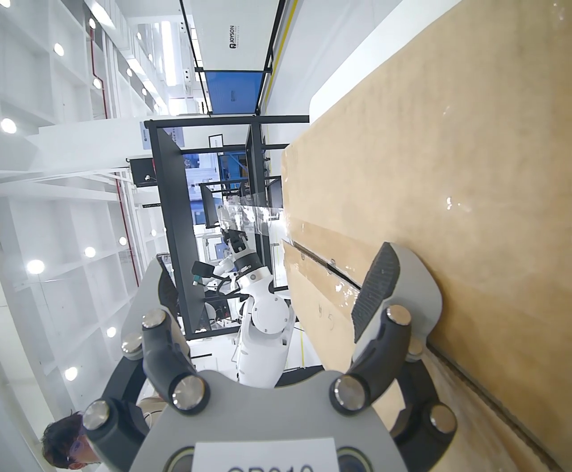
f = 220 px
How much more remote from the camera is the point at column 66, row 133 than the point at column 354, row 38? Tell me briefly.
My estimate is 1.55 m.
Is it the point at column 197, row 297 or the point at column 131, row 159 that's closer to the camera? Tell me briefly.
The point at column 197, row 297 is in front.
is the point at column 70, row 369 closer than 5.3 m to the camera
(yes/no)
yes
